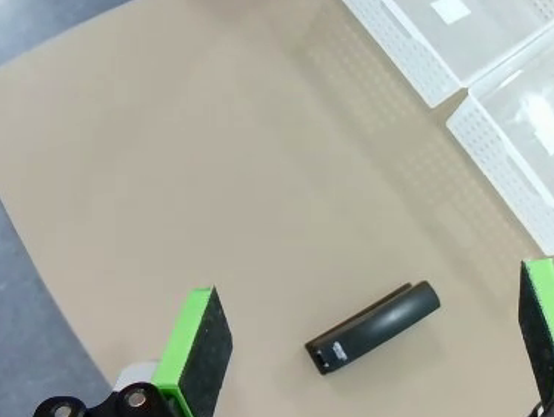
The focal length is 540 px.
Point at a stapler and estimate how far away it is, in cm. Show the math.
Position in the image: (372, 325)
Edges: (314, 361), (433, 289)
Size in pixels = √((433 − 314)² + (361 − 289)²) = 139 px
Real size ≈ 12.1 cm
Distance = focal length × real size ÷ size in pixels = 540 × 12.1 ÷ 139 = 47.0 cm
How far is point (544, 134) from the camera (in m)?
0.64
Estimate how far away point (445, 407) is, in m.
0.46
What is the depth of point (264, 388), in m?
0.43
